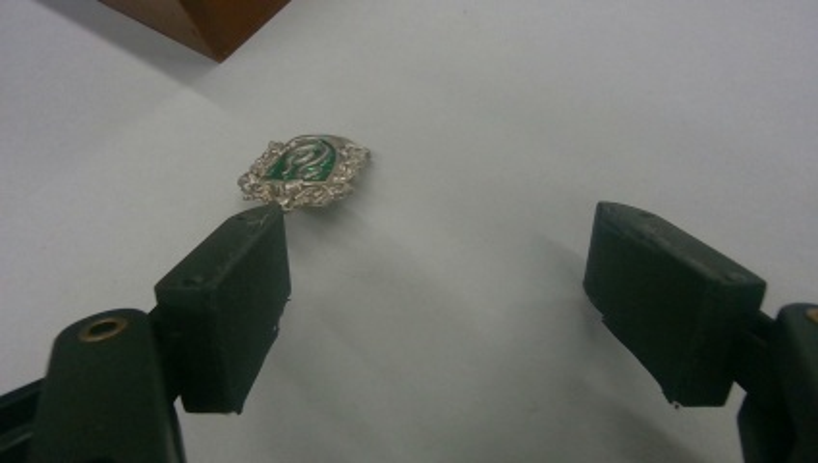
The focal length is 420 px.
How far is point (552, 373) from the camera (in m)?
0.100
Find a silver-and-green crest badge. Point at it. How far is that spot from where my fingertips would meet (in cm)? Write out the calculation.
Where the fingertips would meet: at (441, 255), depth ≈ 11.2 cm
Silver-and-green crest badge: at (305, 170), depth ≈ 11.9 cm
Ahead = object depth - fingertip depth = 11.9 - 11.2 = 0.7 cm
Right of the fingertips ≈ -3.8 cm
Down from the fingertips ≈ -2.4 cm
Straight-line distance = sqrt(ahead^2 + right^2 + down^2) = sqrt(0.7^2 + (-3.8)^2 + (-2.4)^2) = 4.5 cm
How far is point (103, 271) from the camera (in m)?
0.124
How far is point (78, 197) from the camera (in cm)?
13.7
